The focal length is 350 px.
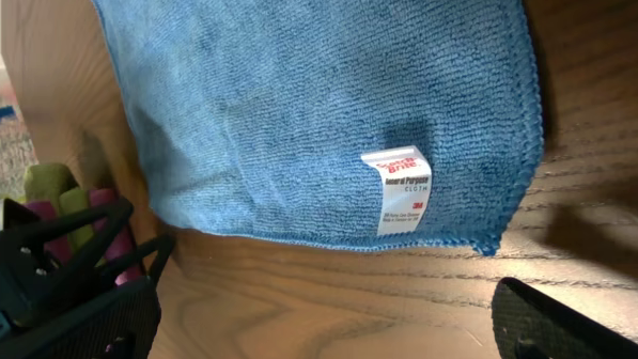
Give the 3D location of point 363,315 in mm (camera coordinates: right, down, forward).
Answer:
(21, 65, 166)

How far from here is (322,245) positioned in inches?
6.10

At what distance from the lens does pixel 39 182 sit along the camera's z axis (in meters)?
0.391

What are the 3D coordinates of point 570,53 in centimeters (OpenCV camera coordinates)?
(6.4, -3.2, 8.7)

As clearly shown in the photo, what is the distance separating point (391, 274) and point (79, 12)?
38.2 cm

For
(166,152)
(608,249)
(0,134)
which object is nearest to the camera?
(608,249)

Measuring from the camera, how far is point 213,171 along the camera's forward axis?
0.723 feet

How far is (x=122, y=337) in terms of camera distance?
0.081 m

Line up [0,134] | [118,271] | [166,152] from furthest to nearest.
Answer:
[0,134] > [118,271] > [166,152]

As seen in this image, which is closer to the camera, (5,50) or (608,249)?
(608,249)

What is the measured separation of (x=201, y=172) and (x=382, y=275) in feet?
0.463

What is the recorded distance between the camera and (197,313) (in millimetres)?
321

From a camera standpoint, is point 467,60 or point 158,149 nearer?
point 467,60

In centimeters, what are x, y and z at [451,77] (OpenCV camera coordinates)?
(4.0, -3.1, 10.5)

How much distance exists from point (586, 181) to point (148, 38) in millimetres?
258

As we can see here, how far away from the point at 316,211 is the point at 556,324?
4.26 inches

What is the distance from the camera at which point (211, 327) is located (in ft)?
1.000

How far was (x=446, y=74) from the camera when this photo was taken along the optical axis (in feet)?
0.346

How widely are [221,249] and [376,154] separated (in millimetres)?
171

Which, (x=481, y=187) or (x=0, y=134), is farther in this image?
(x=0, y=134)

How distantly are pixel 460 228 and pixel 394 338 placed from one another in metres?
0.075

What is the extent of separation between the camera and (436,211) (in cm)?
11.5

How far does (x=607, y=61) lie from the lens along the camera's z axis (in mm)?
82
